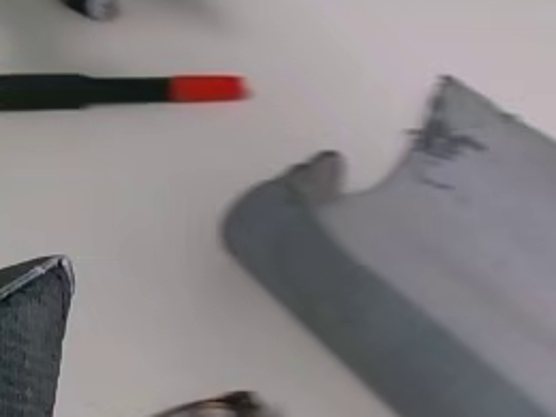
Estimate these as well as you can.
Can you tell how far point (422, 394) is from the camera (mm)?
242

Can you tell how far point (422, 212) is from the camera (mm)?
324

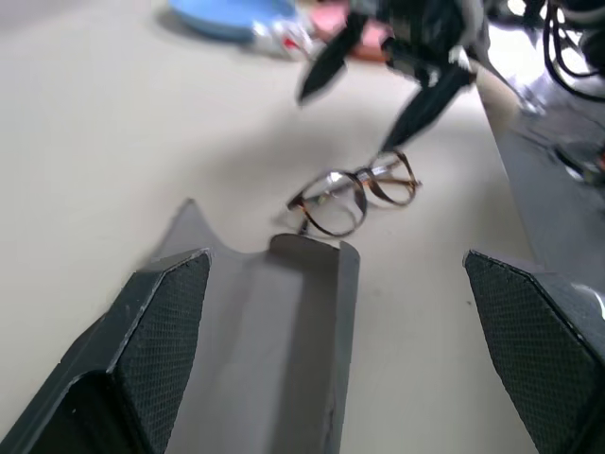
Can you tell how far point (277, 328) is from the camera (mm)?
208

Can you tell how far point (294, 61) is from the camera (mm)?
491

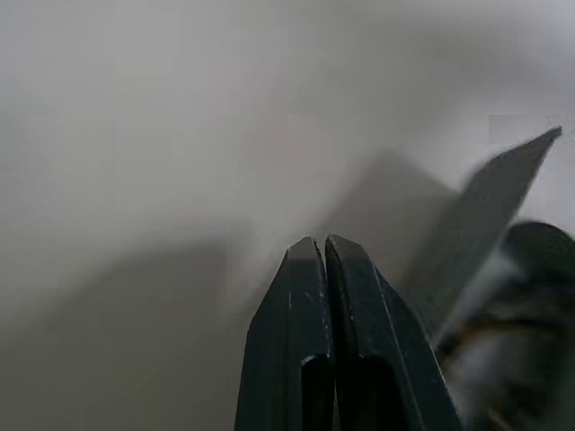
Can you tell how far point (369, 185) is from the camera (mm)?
144

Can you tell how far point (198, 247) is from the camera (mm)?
113

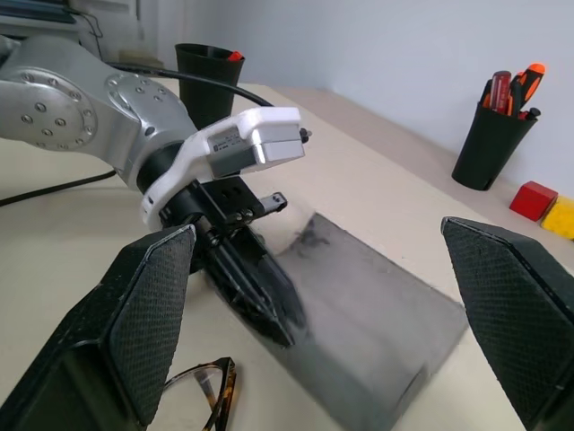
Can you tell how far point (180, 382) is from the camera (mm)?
193

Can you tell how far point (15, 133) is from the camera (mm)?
203

